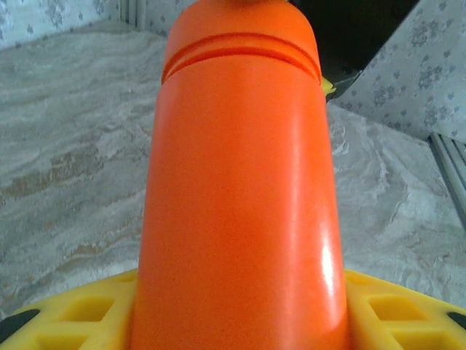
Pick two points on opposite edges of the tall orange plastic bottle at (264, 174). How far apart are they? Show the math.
Actual size ≈ 4.6 cm
Opposite edges: (148, 174), (333, 174)
Size in the image = 333 - 148 = 185 px
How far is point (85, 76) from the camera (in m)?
0.420
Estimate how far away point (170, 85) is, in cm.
7.3
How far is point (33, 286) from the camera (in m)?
0.206
